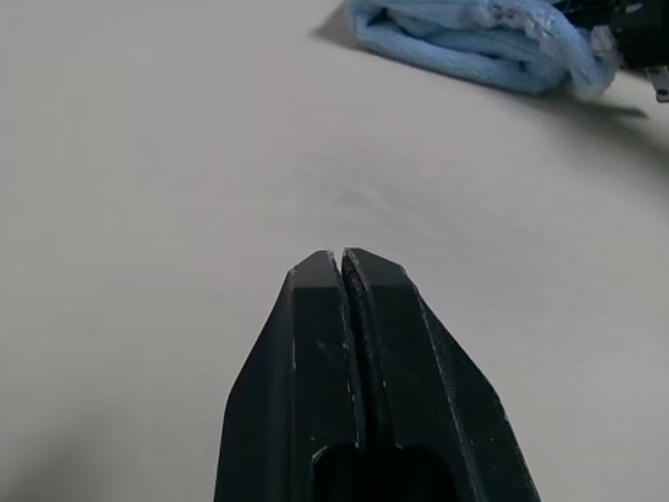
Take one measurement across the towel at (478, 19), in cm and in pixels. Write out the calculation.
Actual span ≈ 14.5 cm
Edges: (347, 6), (587, 31)
Span in the image = √((587 − 347)² + (31 − 6)²) = 241 px
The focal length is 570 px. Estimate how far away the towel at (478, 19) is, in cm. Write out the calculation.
Distance = focal length × actual span / span in the image = 570 × 14.5 / 241 = 34.3 cm
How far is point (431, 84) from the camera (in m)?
0.344
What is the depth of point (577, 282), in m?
0.217
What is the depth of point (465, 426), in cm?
6.1
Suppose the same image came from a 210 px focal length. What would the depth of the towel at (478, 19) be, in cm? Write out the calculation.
Distance = focal length × actual span / span in the image = 210 × 14.5 / 241 = 12.6 cm
